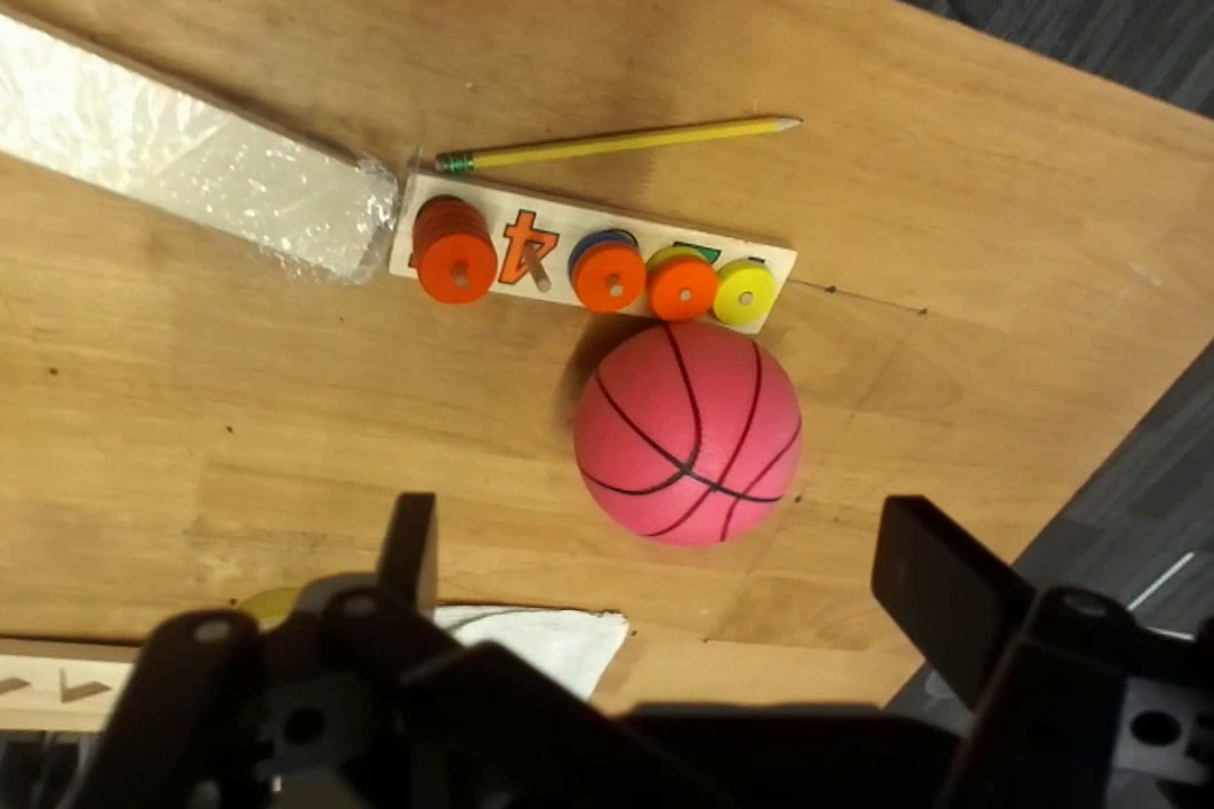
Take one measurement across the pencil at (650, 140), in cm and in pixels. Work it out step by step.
Real size: about 18.0 cm
Edges: (435, 164), (798, 124)
Size in the image = sqrt((798 - 435)^2 + (164 - 124)^2) = 365 px
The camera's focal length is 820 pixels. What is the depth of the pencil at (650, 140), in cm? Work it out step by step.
Depth = focal length * real size / size in the image = 820 * 18.0 / 365 = 40.4 cm
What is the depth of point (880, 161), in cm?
43.3
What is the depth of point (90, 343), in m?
0.417
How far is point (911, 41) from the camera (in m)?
0.398
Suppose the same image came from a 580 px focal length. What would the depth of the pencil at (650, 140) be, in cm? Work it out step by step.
Depth = focal length * real size / size in the image = 580 * 18.0 / 365 = 28.6 cm
